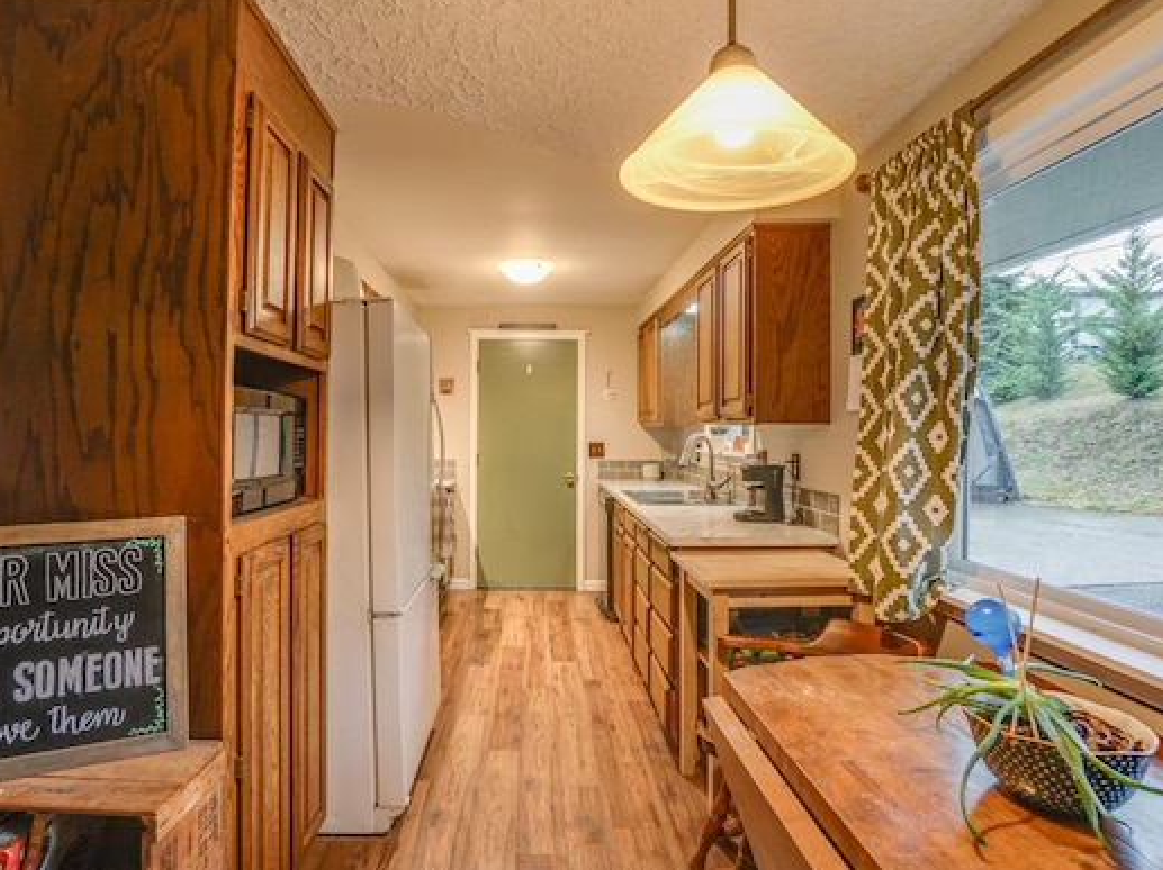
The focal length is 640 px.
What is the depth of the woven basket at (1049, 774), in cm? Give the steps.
Edge pixels: (962, 714), (1147, 775)
True size ≈ 26.3 cm
Size in pixels = √((1147 - 962)² + (775 - 714)²) = 195 px
Depth = focal length · true size / size in pixels = 640 · 26.3 / 195 = 86.3 cm
